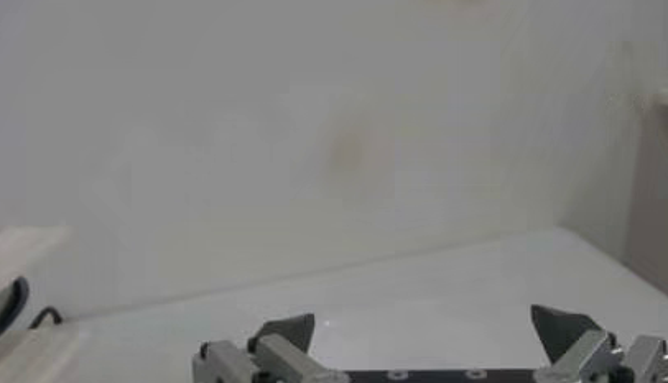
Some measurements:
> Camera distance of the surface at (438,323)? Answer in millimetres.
The camera is 508mm from the surface at (438,323).
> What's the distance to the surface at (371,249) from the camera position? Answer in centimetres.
It's roughly 66.9cm from the lens.
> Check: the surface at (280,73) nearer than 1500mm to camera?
yes
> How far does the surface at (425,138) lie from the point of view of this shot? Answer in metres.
It's 0.641m away.
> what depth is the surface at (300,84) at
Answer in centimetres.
About 61.3cm from the camera.
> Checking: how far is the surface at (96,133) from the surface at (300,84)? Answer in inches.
It comes to 8.7in.
